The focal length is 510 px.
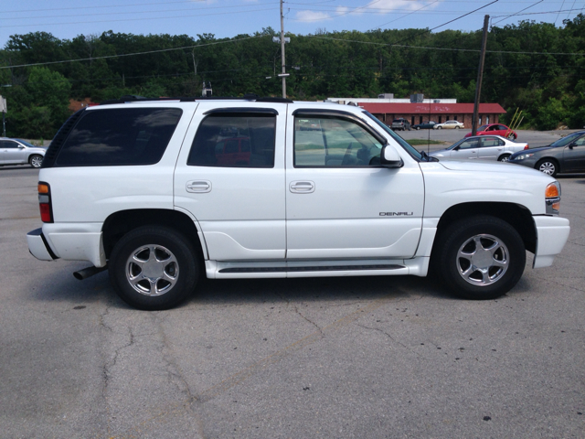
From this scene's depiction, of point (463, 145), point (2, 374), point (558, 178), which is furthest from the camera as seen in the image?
point (463, 145)

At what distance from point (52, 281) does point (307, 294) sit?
10.3 ft

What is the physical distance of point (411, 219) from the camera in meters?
4.97

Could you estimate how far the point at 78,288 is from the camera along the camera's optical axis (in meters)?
5.86

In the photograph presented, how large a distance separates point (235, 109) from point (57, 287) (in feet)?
9.83

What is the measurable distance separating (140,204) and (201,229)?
0.62 meters

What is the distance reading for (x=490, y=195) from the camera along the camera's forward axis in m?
4.98

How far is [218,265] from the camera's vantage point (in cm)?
502

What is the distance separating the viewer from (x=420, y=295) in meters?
5.36

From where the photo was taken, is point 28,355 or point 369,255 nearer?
point 28,355

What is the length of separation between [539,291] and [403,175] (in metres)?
2.05

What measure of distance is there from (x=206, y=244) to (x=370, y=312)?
1715 millimetres

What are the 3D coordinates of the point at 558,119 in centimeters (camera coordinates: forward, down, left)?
(7662, -1507, -3999)

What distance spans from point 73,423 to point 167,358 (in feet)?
3.16

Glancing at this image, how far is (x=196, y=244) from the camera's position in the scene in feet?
16.8

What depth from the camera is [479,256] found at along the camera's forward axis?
513 centimetres

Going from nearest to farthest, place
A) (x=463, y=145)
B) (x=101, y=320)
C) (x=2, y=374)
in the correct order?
1. (x=2, y=374)
2. (x=101, y=320)
3. (x=463, y=145)

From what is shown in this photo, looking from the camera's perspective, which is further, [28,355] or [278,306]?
[278,306]

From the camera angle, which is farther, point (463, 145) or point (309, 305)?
point (463, 145)

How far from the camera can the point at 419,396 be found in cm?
332

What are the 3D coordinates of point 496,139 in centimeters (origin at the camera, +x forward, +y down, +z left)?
(2106, -331, -846)

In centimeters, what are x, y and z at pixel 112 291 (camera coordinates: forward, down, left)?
(572, 81, 202)

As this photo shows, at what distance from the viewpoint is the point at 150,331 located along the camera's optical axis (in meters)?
4.54
